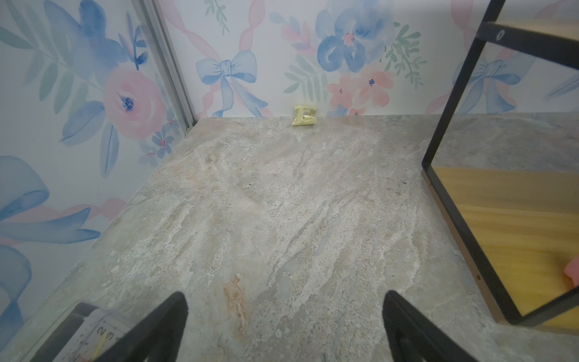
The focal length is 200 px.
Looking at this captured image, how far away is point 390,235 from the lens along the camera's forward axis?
241 millimetres

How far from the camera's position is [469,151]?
1.147 ft

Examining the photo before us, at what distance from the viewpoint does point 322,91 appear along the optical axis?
1.568ft

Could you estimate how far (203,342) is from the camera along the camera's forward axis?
177 millimetres

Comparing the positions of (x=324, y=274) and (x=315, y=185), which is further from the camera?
(x=315, y=185)

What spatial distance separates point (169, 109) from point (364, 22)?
0.459 meters

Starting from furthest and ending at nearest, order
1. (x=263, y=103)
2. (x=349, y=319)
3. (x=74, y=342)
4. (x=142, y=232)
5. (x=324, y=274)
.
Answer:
1. (x=263, y=103)
2. (x=142, y=232)
3. (x=324, y=274)
4. (x=349, y=319)
5. (x=74, y=342)

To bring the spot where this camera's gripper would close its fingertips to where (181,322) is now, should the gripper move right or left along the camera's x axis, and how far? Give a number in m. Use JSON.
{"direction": "left", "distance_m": 0.045}

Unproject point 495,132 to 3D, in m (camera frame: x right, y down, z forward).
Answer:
(0.402, -0.095, 0.388)

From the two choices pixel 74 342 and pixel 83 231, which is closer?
pixel 74 342

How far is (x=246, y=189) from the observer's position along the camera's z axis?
0.313 meters

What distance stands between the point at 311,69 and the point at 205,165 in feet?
0.996

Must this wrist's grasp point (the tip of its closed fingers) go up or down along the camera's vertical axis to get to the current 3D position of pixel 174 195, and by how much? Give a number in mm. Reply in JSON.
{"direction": "up", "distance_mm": 35}

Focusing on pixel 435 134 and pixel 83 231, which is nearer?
pixel 435 134

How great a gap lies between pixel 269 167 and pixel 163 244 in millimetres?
186

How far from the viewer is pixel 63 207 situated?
278 millimetres

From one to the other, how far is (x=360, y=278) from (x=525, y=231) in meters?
0.191

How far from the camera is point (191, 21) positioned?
419mm

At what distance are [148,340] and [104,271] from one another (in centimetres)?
23.1

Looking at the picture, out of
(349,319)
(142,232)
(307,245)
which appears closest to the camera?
(349,319)

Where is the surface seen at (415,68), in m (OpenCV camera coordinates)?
(0.278, -0.233, 0.435)

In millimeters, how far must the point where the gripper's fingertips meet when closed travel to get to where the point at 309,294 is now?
119

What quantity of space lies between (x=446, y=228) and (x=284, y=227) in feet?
0.640

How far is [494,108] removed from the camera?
0.469m

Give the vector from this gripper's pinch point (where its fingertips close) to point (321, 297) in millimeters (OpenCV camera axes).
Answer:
(35, 51, 103)

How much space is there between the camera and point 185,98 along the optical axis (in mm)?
506

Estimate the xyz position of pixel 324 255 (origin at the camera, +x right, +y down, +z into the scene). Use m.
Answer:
(0.044, 0.074, 0.228)
